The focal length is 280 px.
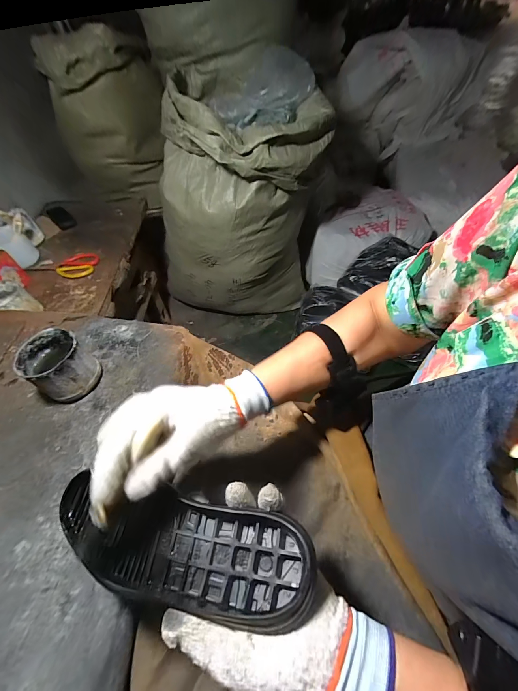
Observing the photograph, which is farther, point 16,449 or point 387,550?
point 16,449

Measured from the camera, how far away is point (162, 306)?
1.294m

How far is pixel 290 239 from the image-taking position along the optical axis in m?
1.021

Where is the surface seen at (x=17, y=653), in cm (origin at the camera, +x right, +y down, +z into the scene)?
(-26.3, 33.6, 30.2)

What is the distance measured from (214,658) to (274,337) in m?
1.091

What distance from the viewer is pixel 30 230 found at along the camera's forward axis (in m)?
0.849

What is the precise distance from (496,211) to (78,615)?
56.6 cm

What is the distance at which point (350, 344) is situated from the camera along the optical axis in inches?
13.13

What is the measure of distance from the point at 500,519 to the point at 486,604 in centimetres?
7.2

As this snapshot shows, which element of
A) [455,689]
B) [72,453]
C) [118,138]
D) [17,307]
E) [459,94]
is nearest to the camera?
[455,689]

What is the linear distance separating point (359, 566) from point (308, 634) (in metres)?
0.181

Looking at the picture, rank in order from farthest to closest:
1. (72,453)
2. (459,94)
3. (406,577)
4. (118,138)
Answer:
(459,94) > (118,138) > (72,453) > (406,577)

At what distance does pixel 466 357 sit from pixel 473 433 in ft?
0.227

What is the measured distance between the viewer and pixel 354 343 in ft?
1.093

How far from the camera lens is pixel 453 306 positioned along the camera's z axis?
255 mm

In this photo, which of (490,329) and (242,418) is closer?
(490,329)

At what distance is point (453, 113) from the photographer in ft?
5.171

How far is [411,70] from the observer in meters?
1.585

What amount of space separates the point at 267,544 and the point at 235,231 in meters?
0.793

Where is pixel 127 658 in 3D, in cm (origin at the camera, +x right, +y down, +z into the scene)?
(-14.6, 34.8, 30.8)

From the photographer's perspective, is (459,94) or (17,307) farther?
(459,94)

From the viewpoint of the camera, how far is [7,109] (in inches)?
34.94

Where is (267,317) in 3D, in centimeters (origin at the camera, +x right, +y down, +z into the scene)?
(3.9, -13.6, 133.4)
